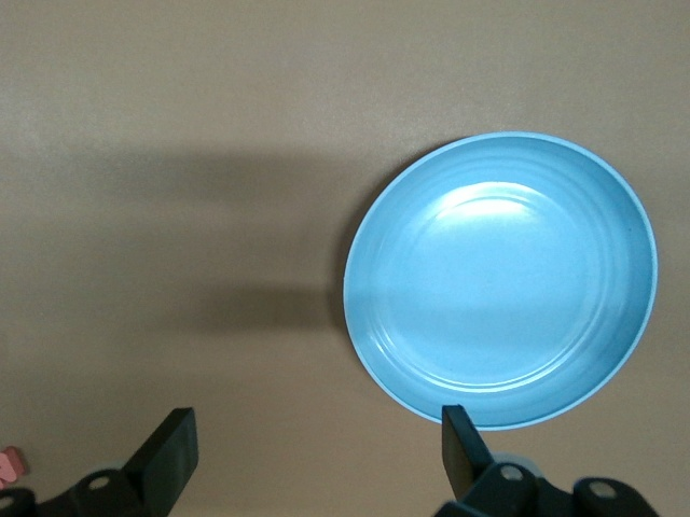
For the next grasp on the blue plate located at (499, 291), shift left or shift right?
right
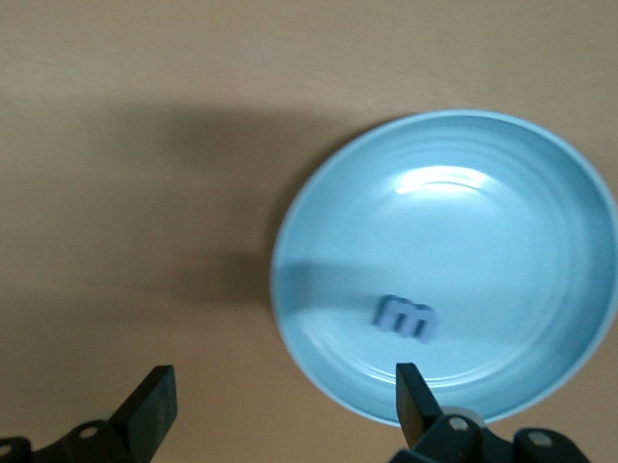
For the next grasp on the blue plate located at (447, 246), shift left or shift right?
right
